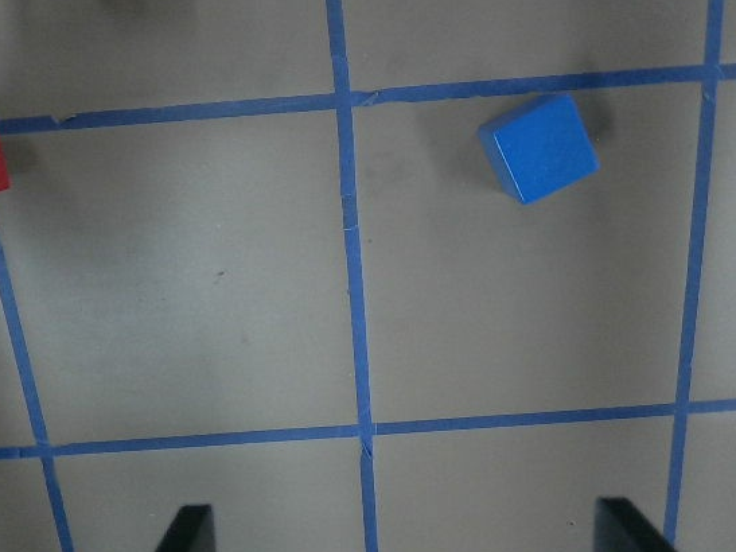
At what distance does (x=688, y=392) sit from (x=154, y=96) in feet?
1.422

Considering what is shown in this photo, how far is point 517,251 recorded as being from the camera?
0.438m

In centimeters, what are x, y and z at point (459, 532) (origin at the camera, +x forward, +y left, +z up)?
(49.8, -7.3, -20.5)

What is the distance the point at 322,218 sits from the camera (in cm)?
42.8

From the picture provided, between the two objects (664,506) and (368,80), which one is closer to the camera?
(368,80)

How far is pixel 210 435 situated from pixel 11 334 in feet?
0.528

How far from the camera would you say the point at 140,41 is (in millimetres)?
396

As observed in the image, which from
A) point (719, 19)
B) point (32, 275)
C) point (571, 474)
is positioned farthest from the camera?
point (571, 474)

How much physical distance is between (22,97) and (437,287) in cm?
30.3

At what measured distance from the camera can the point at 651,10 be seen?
1.307 feet

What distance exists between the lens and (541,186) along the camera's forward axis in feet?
1.233

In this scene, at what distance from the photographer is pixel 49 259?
43.1 cm

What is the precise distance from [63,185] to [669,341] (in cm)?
43.9

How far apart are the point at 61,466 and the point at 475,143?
0.391 m

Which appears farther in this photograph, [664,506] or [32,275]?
[664,506]

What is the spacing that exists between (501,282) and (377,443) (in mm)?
154

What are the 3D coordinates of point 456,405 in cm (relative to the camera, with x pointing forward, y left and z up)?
(46.8, -6.6, -9.7)

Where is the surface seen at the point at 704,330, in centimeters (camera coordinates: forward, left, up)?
(45.7, -24.3, -4.0)

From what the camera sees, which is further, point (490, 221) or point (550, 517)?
point (550, 517)

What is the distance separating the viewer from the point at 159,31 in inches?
15.53

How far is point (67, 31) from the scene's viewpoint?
1.289 feet

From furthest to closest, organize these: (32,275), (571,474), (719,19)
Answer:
(571,474), (32,275), (719,19)

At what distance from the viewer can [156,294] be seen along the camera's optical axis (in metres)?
0.440
